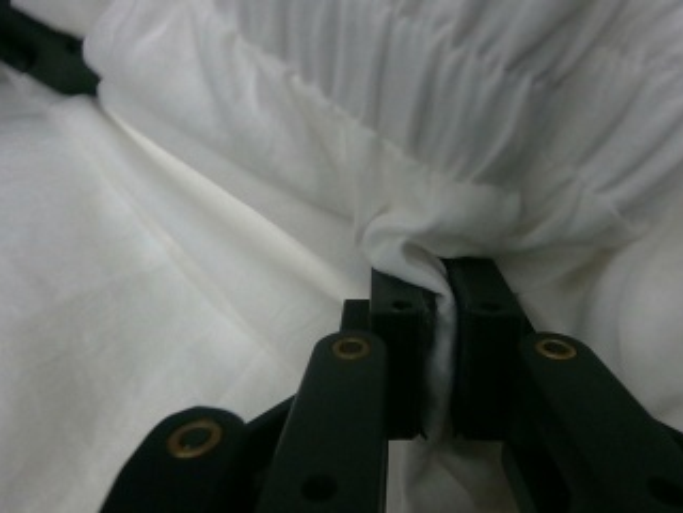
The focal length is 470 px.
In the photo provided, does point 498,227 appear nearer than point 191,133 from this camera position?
Yes

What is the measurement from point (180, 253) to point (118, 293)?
20 millimetres

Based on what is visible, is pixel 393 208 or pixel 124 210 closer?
pixel 393 208

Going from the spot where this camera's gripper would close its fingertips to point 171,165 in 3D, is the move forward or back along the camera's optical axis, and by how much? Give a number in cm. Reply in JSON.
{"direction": "forward", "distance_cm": 2.8}

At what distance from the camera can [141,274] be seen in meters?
0.14

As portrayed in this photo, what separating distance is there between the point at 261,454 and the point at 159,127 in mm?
103

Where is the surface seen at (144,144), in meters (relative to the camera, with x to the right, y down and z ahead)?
(-0.059, -0.034, 0.143)

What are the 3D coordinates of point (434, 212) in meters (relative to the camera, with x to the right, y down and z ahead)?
(0.018, -0.009, 0.090)

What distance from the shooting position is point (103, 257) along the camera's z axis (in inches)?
5.69

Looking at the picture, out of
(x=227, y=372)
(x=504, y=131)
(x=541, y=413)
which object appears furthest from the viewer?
(x=227, y=372)

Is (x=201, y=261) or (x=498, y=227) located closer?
(x=498, y=227)

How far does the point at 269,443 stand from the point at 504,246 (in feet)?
0.19

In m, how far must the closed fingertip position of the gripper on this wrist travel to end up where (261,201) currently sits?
0.04

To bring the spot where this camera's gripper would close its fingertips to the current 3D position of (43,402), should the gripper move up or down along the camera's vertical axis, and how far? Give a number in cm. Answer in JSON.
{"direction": "down", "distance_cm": 3.5}

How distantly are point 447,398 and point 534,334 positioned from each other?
0.02m

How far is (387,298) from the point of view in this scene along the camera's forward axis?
8.1 centimetres

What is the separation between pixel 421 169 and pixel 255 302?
59mm

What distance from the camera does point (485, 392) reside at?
0.07m

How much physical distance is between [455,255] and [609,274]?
0.04 meters

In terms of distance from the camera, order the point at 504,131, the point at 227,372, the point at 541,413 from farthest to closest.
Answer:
the point at 227,372 → the point at 504,131 → the point at 541,413

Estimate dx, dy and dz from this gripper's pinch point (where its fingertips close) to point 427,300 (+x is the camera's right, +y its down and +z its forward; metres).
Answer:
(-0.002, 0.001, -0.028)

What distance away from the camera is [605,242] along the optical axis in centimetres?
9.5

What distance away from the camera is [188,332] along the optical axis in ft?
0.42

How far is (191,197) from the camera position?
0.453 feet

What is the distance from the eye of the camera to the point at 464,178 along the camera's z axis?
0.09 m

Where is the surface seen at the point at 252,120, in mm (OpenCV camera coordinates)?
(-19, -30, 105)

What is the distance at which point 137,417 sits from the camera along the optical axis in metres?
0.12
